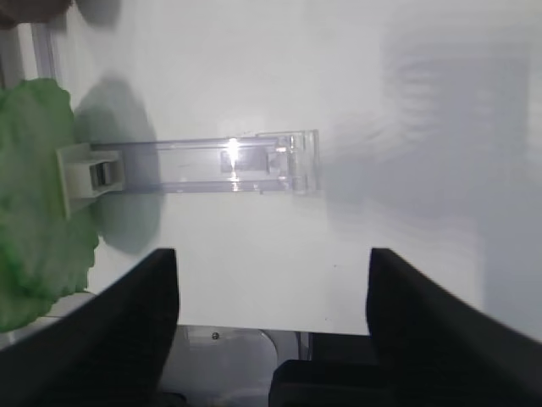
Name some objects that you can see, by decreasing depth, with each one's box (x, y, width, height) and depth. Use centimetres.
- clear plastic container: [92, 131, 227, 63], 25.7 cm
- white plastic bracket: [57, 143, 68, 76], 23.0 cm
- green lettuce leaf: [0, 79, 98, 253], 20.5 cm

